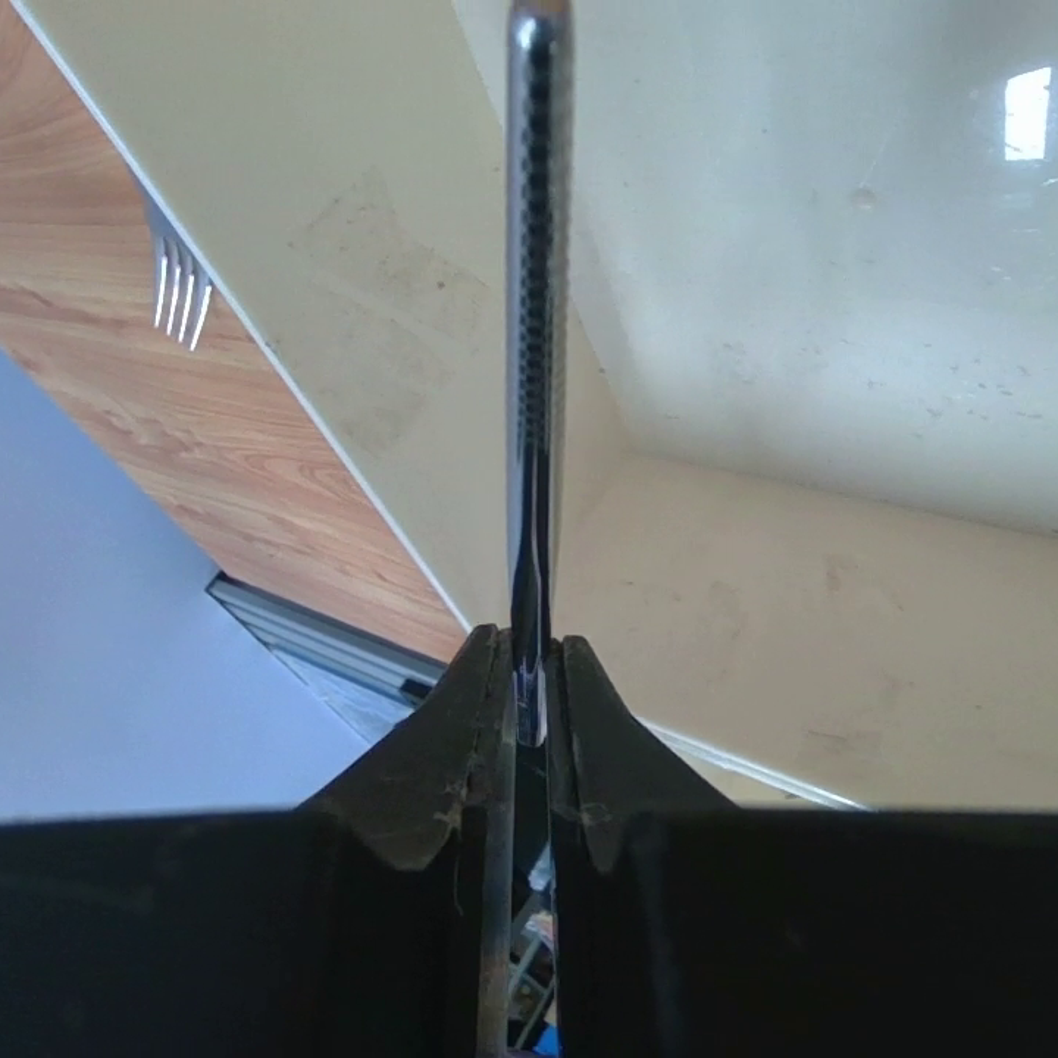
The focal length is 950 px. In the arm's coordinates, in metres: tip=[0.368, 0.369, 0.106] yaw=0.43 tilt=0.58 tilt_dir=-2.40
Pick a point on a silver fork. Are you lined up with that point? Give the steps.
Silver fork: at (187, 310)
Spot straight below the gripper: (759, 300)
Gap right in the image ~ -0.203 m
Gap up in the image ~ -0.117 m
Image right, in the arm's axes = (cos(yaw), sin(yaw)) = (cos(0.43), sin(0.43)) = (0.909, 0.417)
Image up, in the arm's axes = (-sin(yaw), cos(yaw)) = (-0.417, 0.909)
Move = gap right * image right + gap up * image up = -0.203 * (0.909, 0.417) + (-0.117) * (-0.417, 0.909) = (-0.136, -0.191) m
Target = tip + move = (0.368, 0.369) + (-0.136, -0.191) = (0.232, 0.178) m
Length of the move = sqrt((-0.136)**2 + (-0.191)**2) = 0.234 m
Lined up (within 0.02 m)? 0.234 >= 0.02, so no
